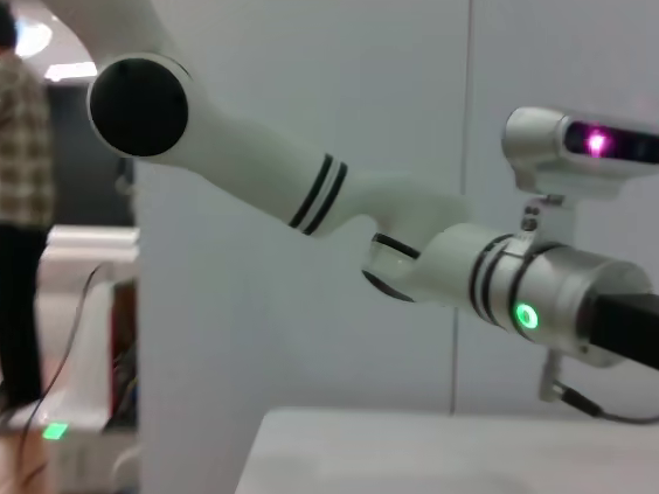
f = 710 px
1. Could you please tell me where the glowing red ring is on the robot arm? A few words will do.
The glowing ring is green, near the arm's end.
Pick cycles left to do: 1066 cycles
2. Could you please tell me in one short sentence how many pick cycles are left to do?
There are 1066 pick cycles left to do.
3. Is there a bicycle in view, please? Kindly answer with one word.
No
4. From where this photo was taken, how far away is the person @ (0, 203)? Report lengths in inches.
89.1in
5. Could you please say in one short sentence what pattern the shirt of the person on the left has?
The shirt has a plaid pattern.
